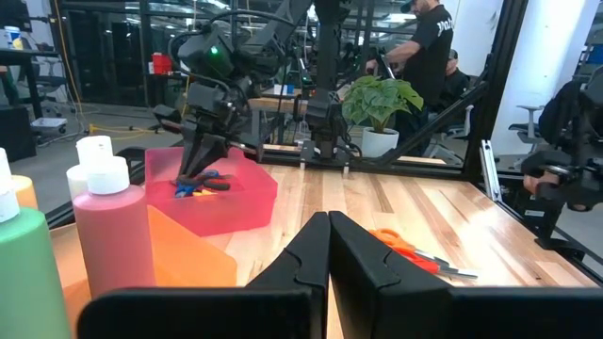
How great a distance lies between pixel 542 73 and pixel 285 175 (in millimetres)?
3685

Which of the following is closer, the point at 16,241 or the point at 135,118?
the point at 16,241

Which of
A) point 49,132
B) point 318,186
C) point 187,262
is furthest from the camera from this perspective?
point 49,132

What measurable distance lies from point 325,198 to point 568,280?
0.380 metres

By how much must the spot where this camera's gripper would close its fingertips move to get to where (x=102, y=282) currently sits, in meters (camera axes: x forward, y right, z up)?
(0.135, -0.173, -0.069)

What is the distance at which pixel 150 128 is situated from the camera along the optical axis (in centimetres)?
387.9

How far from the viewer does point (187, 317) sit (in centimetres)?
3.6

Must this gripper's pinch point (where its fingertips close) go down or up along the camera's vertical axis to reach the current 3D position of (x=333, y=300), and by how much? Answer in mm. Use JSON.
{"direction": "down", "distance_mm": 122}

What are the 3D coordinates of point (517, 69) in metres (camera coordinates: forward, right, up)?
(3.143, 2.230, 1.077)

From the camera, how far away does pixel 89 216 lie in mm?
225

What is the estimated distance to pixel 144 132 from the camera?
3.816 metres

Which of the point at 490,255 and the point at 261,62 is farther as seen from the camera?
the point at 261,62

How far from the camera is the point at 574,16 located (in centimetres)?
298.3

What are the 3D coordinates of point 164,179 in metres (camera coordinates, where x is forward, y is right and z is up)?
(0.611, -0.279, -0.014)

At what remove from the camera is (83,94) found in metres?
4.293

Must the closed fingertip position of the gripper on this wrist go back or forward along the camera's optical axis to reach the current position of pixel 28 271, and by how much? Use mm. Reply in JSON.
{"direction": "forward", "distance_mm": 80}

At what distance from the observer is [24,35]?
337.7cm

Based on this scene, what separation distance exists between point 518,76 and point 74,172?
12.907 feet

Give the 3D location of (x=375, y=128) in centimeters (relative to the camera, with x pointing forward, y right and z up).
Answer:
(82.9, 19.5, 12.0)

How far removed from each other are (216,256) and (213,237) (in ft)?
0.493

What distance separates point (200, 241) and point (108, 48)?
4.926 meters

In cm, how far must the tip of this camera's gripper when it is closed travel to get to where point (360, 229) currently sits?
2.3

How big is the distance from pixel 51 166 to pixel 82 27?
227.7 cm

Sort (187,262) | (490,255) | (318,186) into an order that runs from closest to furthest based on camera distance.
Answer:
(187,262) < (490,255) < (318,186)

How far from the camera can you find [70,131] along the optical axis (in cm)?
366.8

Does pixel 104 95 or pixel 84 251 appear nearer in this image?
pixel 84 251

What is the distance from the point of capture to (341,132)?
742mm
